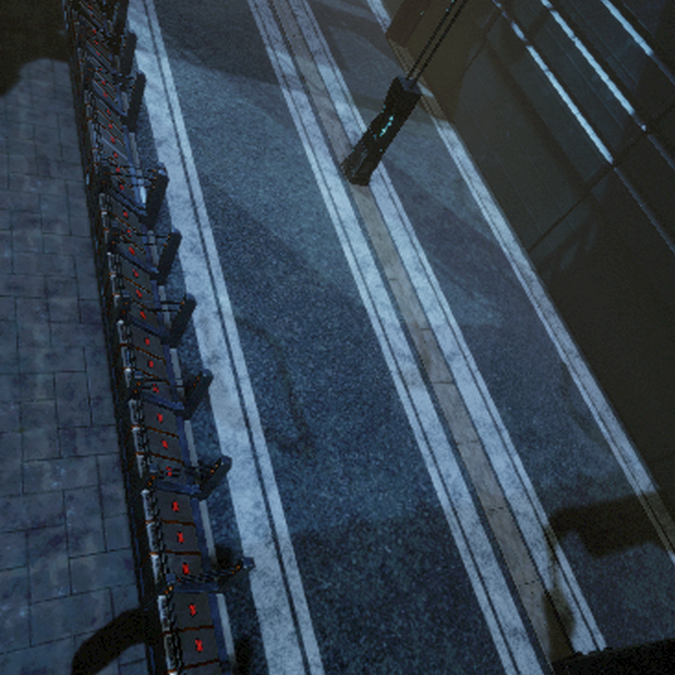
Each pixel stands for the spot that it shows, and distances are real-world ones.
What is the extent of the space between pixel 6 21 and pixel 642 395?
1506 centimetres

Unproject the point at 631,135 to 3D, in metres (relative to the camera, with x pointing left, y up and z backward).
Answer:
(-6.41, 4.39, -12.96)

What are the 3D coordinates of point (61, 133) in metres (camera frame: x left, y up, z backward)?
(4.87, 3.59, -10.50)

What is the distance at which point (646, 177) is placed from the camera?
1266 cm

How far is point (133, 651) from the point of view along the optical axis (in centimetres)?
653

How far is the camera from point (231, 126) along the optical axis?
12889 millimetres

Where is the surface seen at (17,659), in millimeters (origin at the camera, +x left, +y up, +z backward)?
(3307, -3330, -6033)

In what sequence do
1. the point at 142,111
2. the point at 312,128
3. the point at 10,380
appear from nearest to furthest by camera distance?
the point at 10,380 < the point at 142,111 < the point at 312,128

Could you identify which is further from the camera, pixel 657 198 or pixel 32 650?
pixel 657 198

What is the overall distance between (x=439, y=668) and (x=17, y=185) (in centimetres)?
963

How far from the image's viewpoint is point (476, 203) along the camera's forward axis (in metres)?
15.9

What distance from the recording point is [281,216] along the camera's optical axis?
11.9 metres

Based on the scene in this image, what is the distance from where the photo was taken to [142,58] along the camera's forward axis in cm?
1283

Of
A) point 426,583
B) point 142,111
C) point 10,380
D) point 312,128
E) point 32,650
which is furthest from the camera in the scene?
point 312,128

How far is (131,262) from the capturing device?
8.87 metres

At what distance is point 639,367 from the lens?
42.5 feet

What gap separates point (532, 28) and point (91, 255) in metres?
12.6

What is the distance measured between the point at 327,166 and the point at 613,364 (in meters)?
7.96

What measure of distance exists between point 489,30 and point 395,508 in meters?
14.0

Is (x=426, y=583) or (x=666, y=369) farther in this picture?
(x=666, y=369)

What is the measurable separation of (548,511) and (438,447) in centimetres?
243

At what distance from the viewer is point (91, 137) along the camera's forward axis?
9.73 metres

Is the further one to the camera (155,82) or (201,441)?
(155,82)
